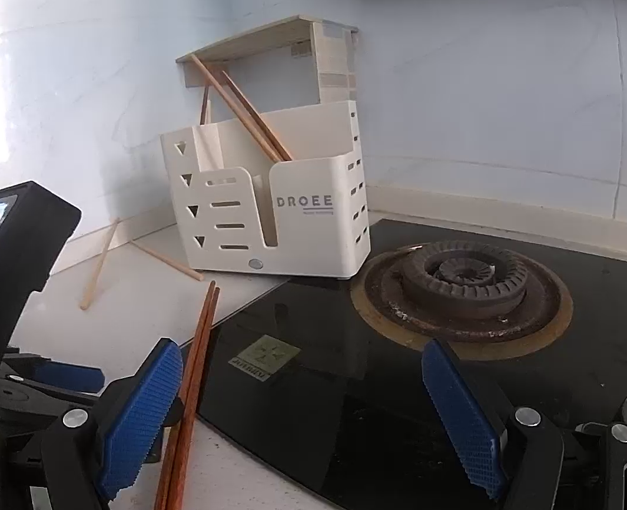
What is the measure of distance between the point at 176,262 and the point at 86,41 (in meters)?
0.389

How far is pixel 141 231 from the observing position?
1.864 feet

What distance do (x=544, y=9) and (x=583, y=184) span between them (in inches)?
9.43

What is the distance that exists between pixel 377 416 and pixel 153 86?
60.3 centimetres

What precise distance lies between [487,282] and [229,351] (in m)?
0.223

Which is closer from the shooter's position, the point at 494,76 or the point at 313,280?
the point at 313,280

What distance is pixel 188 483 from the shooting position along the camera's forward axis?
16.2cm

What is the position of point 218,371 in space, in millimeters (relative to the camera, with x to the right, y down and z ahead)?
(-69, 84, 247)

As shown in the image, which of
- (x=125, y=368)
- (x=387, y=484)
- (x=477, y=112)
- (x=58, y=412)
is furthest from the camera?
(x=477, y=112)

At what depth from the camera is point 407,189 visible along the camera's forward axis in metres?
0.546

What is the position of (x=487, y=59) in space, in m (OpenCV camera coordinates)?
(0.236, -0.264, 0.398)

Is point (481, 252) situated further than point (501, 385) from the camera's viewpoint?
Yes

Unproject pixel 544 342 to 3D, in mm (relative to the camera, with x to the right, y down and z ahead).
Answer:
(172, 65, 224)

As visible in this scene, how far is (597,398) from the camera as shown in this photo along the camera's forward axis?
165 millimetres

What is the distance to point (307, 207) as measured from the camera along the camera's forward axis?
32.5cm

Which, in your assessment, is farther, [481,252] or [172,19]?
[172,19]

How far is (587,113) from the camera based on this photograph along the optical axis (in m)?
0.341

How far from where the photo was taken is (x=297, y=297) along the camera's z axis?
33.5 centimetres

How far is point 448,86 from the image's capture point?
44.8cm

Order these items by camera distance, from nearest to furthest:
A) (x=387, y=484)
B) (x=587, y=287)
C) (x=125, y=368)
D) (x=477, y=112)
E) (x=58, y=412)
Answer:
(x=58, y=412) < (x=387, y=484) < (x=125, y=368) < (x=587, y=287) < (x=477, y=112)

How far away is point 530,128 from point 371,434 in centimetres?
43.2

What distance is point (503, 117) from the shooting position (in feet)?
1.374
